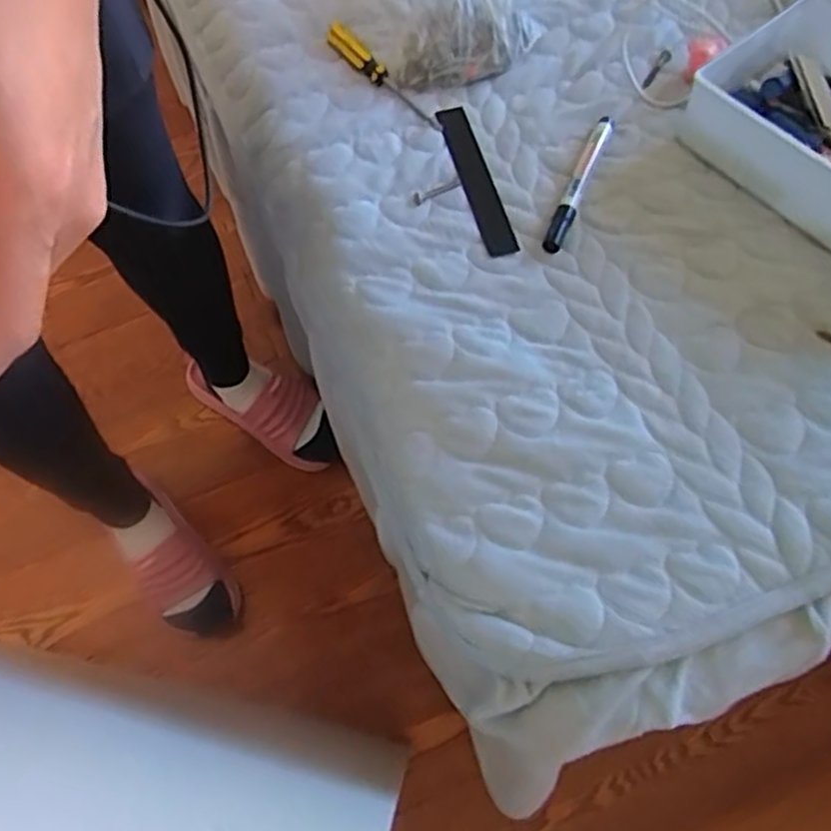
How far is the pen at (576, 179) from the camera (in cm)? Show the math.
Edges: (607, 116), (548, 253)
Real span across the view ≈ 11.3 cm
Span in the image = √((607 − 548)² + (253 − 116)²) = 149 px
Focal length ≈ 720 px
Depth = focal length × real span ÷ span in the image = 720 × 11.3 ÷ 149 = 54.6 cm
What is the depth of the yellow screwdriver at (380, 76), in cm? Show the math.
Edges: (329, 26), (438, 131)
Real span across the view ≈ 12.8 cm
Span in the image = √((438 − 329)² + (131 − 26)²) = 151 px
Depth = focal length × real span ÷ span in the image = 720 × 12.8 ÷ 151 = 61.0 cm
